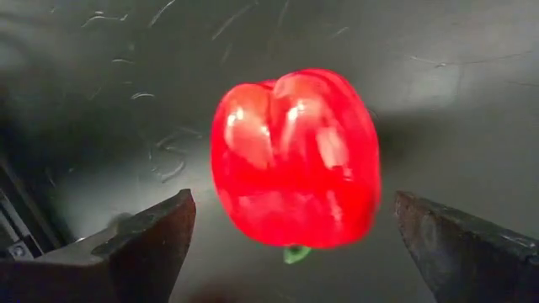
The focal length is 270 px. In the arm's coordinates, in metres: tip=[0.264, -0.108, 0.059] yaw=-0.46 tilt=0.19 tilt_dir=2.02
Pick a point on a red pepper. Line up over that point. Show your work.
Red pepper: at (294, 156)
Going straight down, the gripper lands at: (297, 201)
Error right in the image ≈ -0.001 m
Error up in the image ≈ 0.020 m
Image right, in the arm's axes = (cos(yaw), sin(yaw)) = (cos(-0.46), sin(-0.46)) = (0.896, -0.444)
Image up, in the arm's axes = (-sin(yaw), cos(yaw)) = (0.444, 0.896)
Move = error right · image right + error up · image up = -0.001 · (0.896, -0.444) + 0.020 · (0.444, 0.896) = (0.008, 0.018) m
Goal = tip + move = (0.264, -0.108) + (0.008, 0.018) = (0.272, -0.090) m
Distance to move = √(0.008² + 0.018²) = 0.01970 m
Lined up before moving (within 0.02 m)? 0.01970 < 0.02, so yes
